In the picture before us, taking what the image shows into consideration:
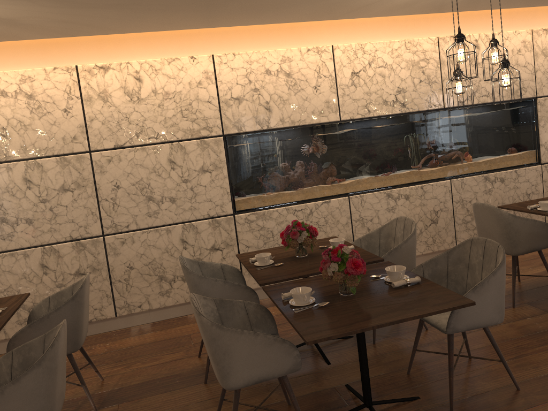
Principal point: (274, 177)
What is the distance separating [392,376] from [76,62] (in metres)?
3.69

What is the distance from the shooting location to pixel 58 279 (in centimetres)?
435

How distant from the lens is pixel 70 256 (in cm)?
436

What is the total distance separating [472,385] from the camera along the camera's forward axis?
9.53 feet

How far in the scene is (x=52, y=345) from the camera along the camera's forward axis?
2187 millimetres

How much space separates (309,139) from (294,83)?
23.3 inches

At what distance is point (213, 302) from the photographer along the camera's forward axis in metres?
2.77

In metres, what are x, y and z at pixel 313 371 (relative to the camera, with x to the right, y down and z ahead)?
(0.27, 1.35, 3.30)

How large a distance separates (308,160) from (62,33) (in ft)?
8.30

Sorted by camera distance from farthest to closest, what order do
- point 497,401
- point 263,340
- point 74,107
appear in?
1. point 74,107
2. point 497,401
3. point 263,340

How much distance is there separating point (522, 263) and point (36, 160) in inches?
194

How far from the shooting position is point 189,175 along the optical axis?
4595mm

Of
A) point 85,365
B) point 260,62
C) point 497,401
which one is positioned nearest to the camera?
point 497,401

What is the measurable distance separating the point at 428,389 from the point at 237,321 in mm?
1255

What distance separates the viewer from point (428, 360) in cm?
326

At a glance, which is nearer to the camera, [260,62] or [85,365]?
[85,365]

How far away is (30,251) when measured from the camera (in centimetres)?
428

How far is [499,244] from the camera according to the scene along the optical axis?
2.83 metres

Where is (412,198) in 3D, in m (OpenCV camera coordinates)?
(1.53, 0.23, 5.22)

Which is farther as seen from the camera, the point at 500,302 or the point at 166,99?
the point at 166,99

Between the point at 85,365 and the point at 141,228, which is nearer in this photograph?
the point at 85,365

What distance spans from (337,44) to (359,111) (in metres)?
0.73

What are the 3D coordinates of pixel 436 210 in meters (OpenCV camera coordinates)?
(1.83, 0.36, 5.31)
